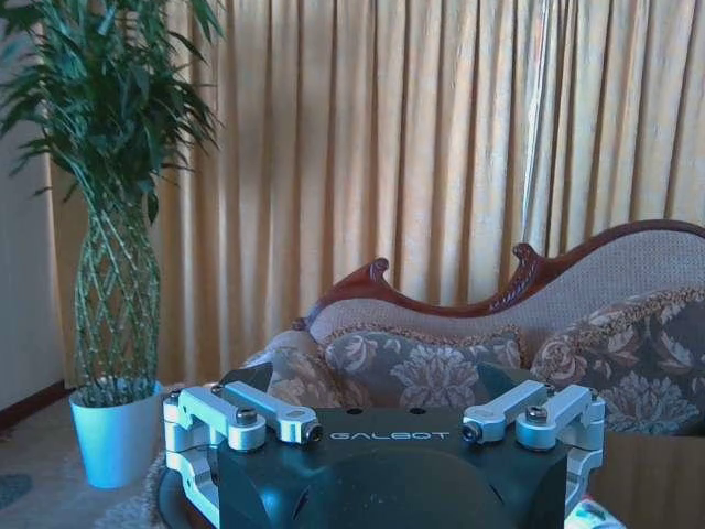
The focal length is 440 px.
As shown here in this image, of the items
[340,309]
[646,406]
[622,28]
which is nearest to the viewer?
[646,406]

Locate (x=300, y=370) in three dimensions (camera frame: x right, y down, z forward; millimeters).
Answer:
(-168, 313, 1352)

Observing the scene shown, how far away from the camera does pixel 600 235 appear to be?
165.6cm

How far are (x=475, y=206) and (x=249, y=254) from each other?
119.7 cm

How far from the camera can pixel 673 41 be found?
2.045 metres

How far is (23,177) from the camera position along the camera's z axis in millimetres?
2085

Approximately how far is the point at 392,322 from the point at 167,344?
1398mm

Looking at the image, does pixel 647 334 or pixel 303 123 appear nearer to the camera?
pixel 647 334

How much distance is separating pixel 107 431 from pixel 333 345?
0.927 m

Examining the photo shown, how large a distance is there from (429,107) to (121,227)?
4.880 feet

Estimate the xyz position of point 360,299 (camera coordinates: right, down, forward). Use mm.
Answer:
(25, 113, 1708)

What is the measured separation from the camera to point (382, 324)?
5.096 feet

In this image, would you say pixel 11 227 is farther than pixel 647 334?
Yes

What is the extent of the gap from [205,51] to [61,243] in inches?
50.62

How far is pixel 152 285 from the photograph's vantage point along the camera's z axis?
1736mm

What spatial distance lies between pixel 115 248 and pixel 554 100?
6.793ft

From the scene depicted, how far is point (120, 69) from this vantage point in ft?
4.845

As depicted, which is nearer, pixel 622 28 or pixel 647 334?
pixel 647 334

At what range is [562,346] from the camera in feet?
4.686

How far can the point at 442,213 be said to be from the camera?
2.199 meters

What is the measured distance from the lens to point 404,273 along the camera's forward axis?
7.390ft

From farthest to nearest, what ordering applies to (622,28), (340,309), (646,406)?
(622,28), (340,309), (646,406)

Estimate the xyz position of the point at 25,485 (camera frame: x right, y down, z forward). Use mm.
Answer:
(-1276, 836, 1676)
